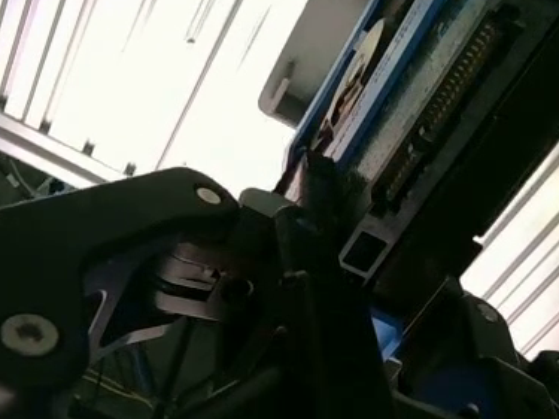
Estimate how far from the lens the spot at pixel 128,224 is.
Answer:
9.9 centimeters
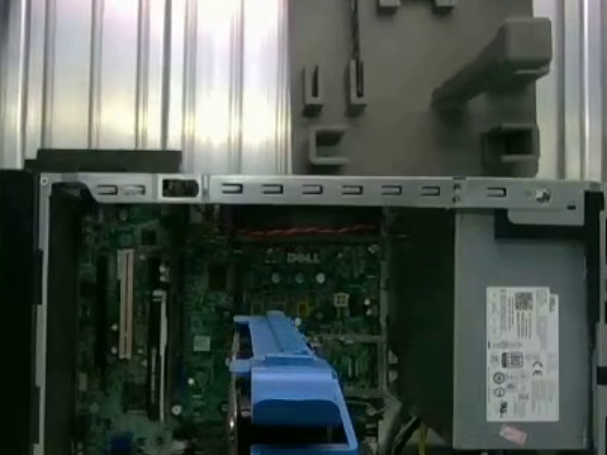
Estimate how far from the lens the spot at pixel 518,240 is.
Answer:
35.9 centimeters
